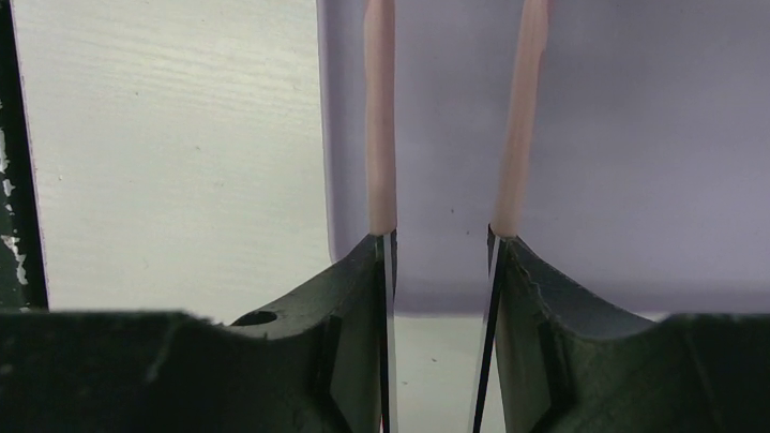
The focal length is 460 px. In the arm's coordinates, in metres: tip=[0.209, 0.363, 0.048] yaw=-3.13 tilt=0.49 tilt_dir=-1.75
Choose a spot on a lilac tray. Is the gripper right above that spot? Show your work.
Lilac tray: at (718, 154)
Where the gripper would land: (433, 182)
Offset right in the image ~ 0.116 m
Offset up in the image ~ 0.008 m
Image right, in the arm's axes = (cos(yaw), sin(yaw)) = (cos(-3.13), sin(-3.13)) = (-1.000, -0.012)
Image up, in the arm's axes = (-sin(yaw), cos(yaw)) = (0.012, -1.000)
Move = offset right * image right + offset up * image up = 0.116 * (-1.000, -0.012) + 0.008 * (0.012, -1.000) = (-0.116, -0.009) m
Target = tip + move = (0.209, 0.363) + (-0.116, -0.009) = (0.093, 0.354) m
Distance to move = sqrt((-0.116)**2 + (-0.009)**2) = 0.116 m
Lined up (within 0.02 m)? 0.116 >= 0.02, so no
